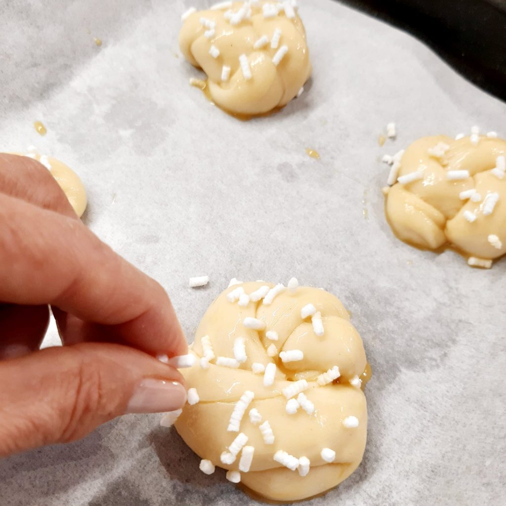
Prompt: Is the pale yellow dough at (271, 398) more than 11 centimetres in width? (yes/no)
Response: no

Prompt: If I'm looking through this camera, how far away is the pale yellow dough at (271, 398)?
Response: 20.7 centimetres

